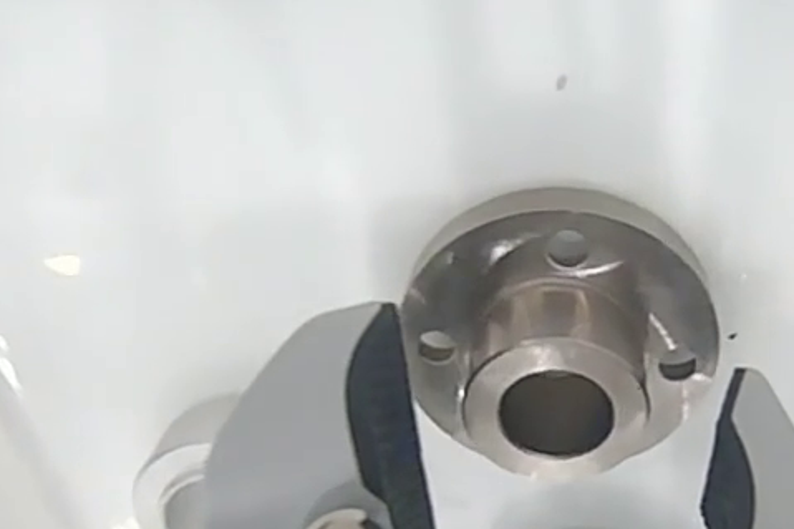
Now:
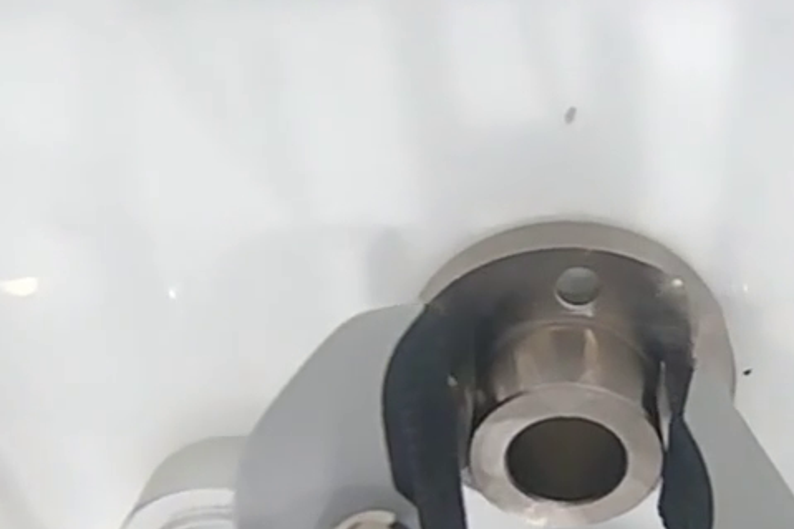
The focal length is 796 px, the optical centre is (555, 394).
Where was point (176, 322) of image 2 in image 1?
[192, 282]
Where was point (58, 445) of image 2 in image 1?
[79, 401]
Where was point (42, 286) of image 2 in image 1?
[66, 245]
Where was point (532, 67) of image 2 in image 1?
[529, 39]
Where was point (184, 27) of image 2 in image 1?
out of view
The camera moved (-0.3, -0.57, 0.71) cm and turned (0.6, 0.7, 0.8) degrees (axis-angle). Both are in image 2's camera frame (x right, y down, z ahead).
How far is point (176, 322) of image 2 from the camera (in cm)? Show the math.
In image 1: (192, 282)
Lens distortion: small
Corrected for the turn = (192, 282) rotated by (-0.6, -0.7, -0.8) degrees = (179, 295)
Shift in y = 295 - 322 = -27 px
Pixels from centre = 295 - 394 = -99 px
Depth = (focal length × move down - pixels from centre × move ahead) / shift = (796 × (-0.57) - (-99) × 0.71) / (-27) = (-453.72 - (-70.29)) / (-27) = -383.43 / (-27) = 14.2 cm
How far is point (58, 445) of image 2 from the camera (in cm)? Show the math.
In image 1: (79, 401)
Lens distortion: too large to triangulate
Depth by eye ≈ 15.4 cm
